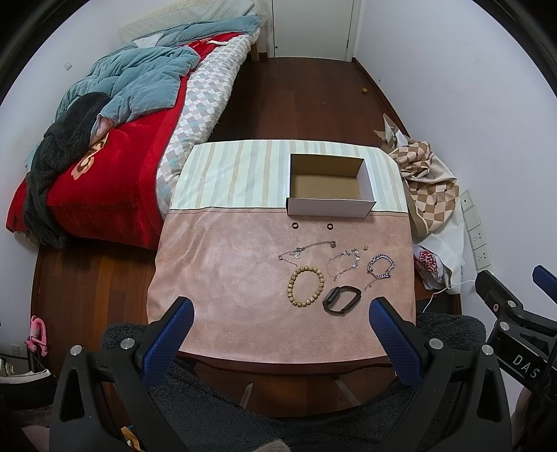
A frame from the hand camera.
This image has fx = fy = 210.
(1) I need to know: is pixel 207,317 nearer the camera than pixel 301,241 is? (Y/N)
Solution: Y.
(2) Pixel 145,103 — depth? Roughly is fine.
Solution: Approx. 55 centimetres.
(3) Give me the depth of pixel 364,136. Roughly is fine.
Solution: Approx. 119 centimetres.
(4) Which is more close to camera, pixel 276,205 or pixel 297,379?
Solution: Pixel 276,205.
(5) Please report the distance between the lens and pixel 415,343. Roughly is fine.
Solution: Approx. 7 centimetres.
